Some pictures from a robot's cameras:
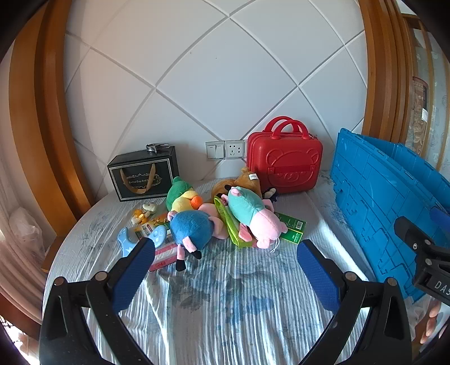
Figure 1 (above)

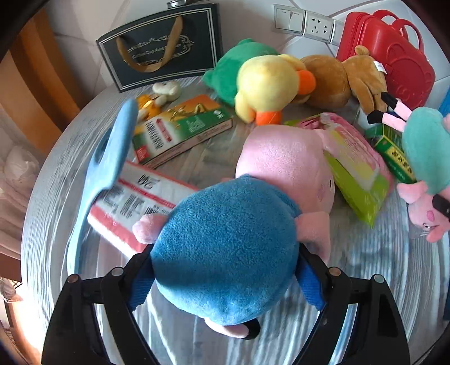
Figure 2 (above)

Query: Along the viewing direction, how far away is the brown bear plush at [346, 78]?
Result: about 174 mm
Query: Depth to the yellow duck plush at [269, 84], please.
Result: about 150 mm
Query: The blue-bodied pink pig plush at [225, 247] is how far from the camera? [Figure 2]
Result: about 81 mm
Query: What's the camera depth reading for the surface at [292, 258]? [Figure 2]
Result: about 84 mm
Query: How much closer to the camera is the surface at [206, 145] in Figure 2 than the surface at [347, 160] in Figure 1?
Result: 231 mm
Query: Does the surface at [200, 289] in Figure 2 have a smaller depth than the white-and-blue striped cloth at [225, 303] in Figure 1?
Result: yes
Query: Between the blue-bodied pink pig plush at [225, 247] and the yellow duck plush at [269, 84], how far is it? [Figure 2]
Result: about 160 mm
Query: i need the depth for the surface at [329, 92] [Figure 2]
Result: about 192 mm
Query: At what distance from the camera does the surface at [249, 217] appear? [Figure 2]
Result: about 87 mm
